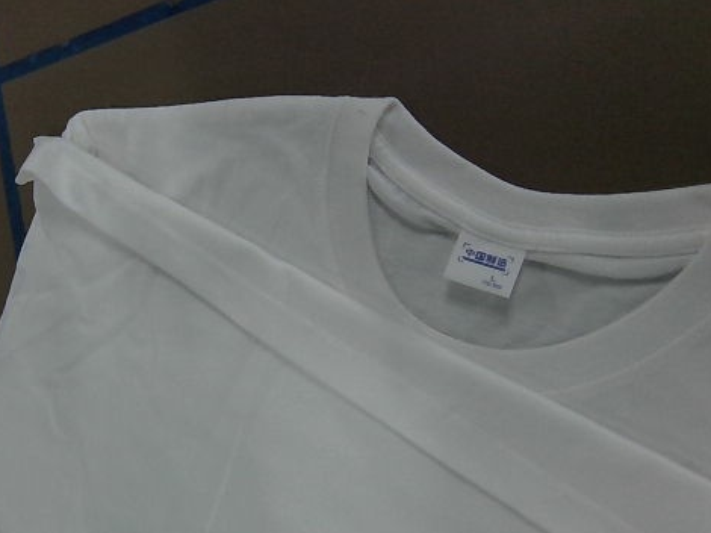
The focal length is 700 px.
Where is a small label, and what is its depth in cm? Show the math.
Position in the image: (487, 267)
Edge pixels: (451, 253), (517, 275)
Span in the image = √((517 - 451)² + (275 - 253)²) = 70 px
True span ≈ 3.0 cm
Distance from the camera = focal length · true span / span in the image = 700 · 3.0 / 70 = 30.0 cm
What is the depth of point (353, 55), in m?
0.343
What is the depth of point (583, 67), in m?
0.309
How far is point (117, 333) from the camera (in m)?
0.390
